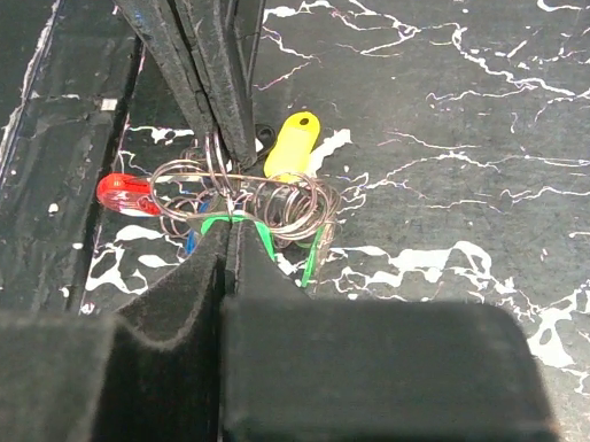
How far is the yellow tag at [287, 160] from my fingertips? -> 0.13 metres.
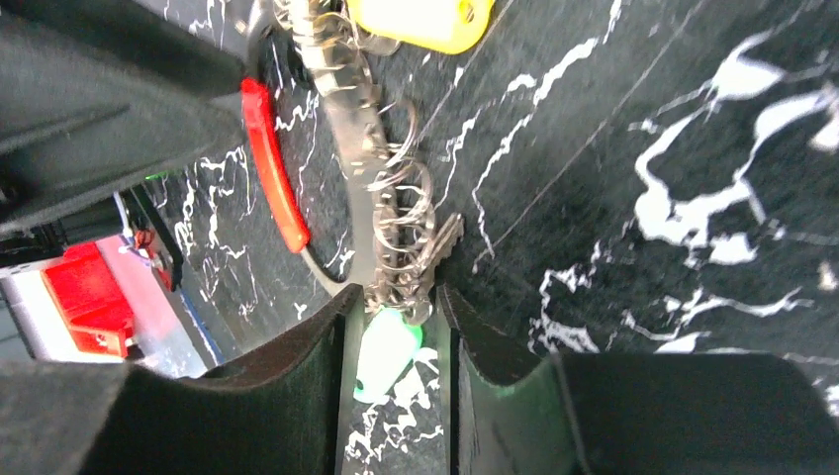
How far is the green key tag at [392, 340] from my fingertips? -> 0.04 metres.
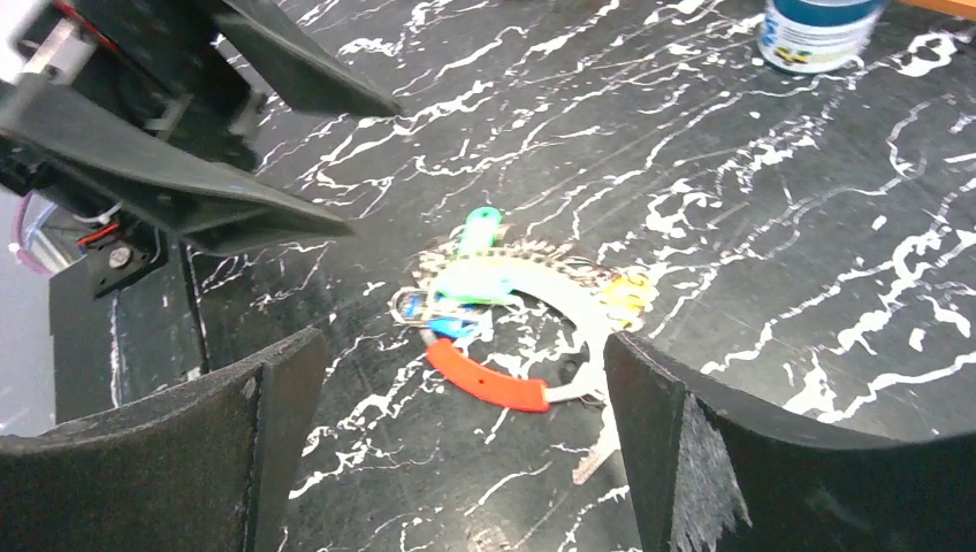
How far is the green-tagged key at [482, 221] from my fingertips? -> 0.20 metres.
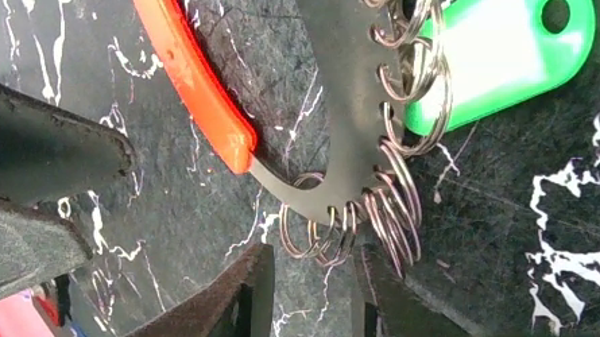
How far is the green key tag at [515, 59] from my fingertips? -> 0.07 metres.
